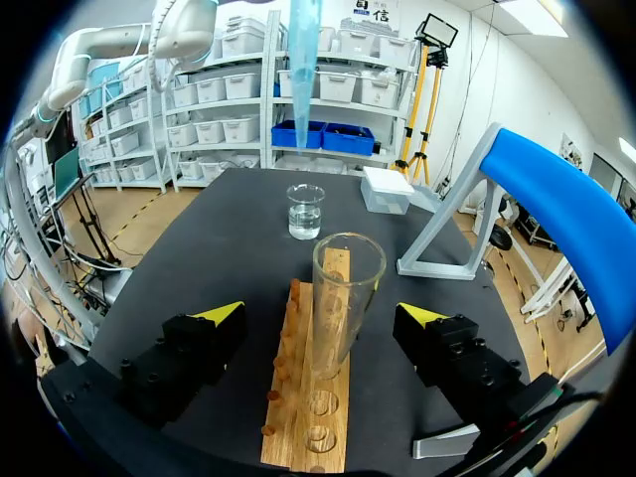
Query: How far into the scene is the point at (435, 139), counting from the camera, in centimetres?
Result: It's 195.4 centimetres away.
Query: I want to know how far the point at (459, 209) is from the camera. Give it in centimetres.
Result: 222.2 centimetres.
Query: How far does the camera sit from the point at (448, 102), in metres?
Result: Approximately 1.667 metres.
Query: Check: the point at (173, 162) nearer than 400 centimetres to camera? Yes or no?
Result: Yes
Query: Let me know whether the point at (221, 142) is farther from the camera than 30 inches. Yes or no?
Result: Yes
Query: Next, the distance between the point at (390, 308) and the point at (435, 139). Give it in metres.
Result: My estimate is 2.355 metres.
